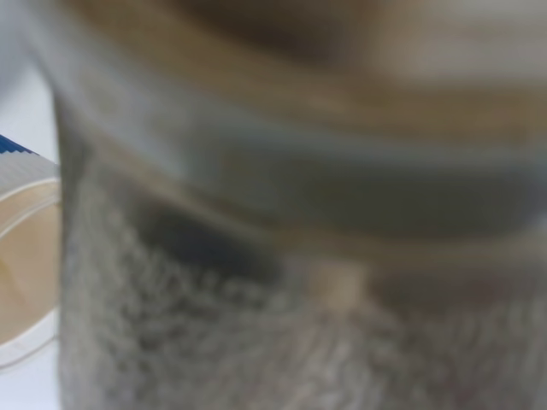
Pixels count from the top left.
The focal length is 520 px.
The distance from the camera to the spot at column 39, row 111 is 20.0 centimetres.
